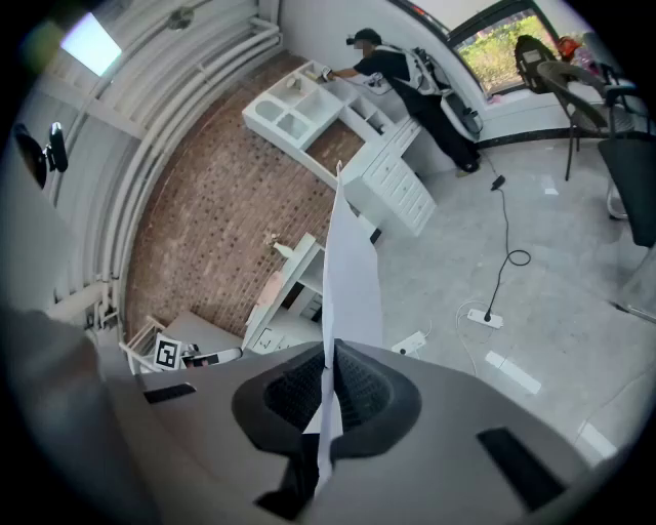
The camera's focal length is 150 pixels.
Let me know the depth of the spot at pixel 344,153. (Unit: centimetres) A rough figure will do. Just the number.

145

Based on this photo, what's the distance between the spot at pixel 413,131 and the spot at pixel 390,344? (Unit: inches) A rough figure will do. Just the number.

69

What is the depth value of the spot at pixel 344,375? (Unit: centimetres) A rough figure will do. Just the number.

9

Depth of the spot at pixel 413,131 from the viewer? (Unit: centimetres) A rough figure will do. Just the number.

100

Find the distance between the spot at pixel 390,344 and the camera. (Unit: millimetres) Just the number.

1072

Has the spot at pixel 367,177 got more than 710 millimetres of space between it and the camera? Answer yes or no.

yes

